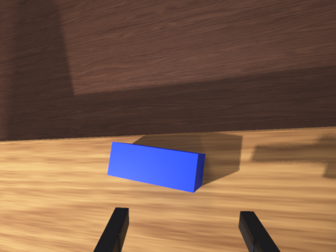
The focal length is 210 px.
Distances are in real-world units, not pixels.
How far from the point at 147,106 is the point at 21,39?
112.2cm

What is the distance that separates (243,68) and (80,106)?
0.914 meters

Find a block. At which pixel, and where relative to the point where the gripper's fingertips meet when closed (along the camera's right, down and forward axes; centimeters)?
(157,166), offset (-2.1, -2.4, 5.6)

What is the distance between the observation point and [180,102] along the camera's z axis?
1.040 meters

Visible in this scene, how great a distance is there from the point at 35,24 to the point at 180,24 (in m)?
1.057

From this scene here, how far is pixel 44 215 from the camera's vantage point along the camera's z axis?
11.15 inches

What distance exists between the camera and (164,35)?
1.117 m

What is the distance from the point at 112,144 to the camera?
214 millimetres

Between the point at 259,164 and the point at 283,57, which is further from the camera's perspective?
the point at 283,57

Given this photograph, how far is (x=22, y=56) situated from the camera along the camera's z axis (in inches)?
57.38

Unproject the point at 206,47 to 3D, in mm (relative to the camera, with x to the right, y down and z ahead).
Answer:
(189, -385, 1032)

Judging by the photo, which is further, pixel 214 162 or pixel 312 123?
pixel 312 123

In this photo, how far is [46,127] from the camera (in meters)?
1.304

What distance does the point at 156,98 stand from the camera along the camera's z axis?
3.560 feet

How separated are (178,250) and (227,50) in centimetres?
95.7

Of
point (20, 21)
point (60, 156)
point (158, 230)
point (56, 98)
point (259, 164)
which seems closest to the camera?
point (259, 164)

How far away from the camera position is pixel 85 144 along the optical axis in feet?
0.904

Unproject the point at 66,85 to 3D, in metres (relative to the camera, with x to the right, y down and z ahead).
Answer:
(-0.625, -0.254, 1.296)
